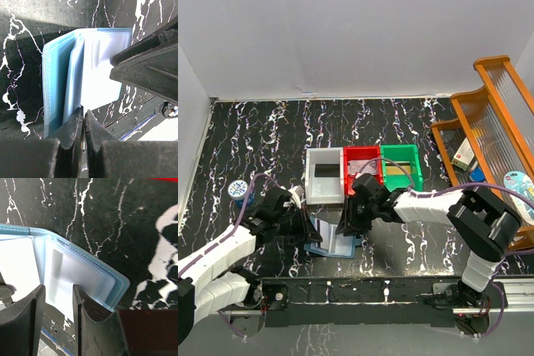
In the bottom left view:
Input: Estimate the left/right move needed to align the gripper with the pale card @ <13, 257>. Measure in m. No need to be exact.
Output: 0.04 meters left
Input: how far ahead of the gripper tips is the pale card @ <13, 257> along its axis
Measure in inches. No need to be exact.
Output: about 1 inch
